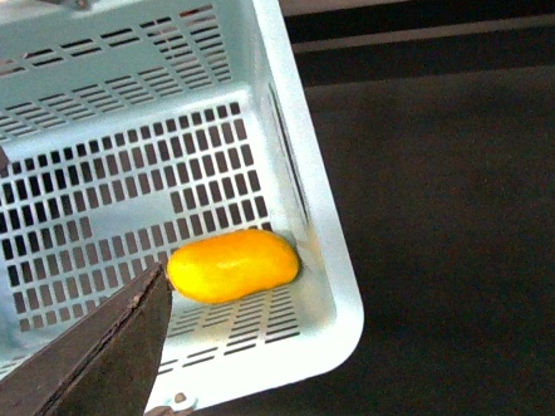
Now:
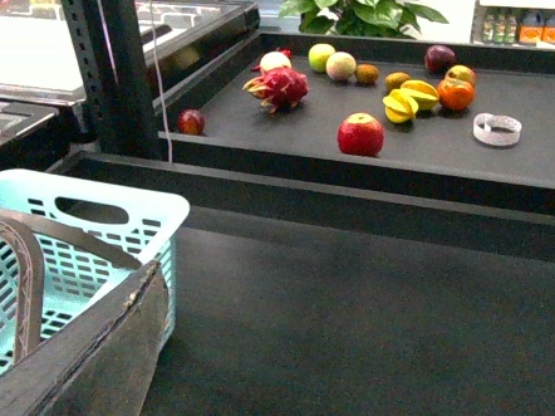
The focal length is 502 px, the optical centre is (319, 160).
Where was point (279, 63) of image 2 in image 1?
out of view
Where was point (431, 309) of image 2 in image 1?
[477, 142]
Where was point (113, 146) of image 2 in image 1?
hidden
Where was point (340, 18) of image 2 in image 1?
out of view
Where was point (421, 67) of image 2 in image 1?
out of view
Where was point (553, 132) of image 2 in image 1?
out of view
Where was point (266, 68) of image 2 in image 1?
out of view
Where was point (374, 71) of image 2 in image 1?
out of view
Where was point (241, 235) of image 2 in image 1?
hidden
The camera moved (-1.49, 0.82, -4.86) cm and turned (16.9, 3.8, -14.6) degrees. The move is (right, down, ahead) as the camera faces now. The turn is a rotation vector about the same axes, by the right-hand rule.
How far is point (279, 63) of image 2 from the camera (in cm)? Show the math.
In image 1: out of view, so can't triangulate
Depth by eye: about 131.4 cm
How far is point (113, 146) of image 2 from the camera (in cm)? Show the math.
In image 1: hidden, so can't triangulate
Depth by eye: about 92.3 cm
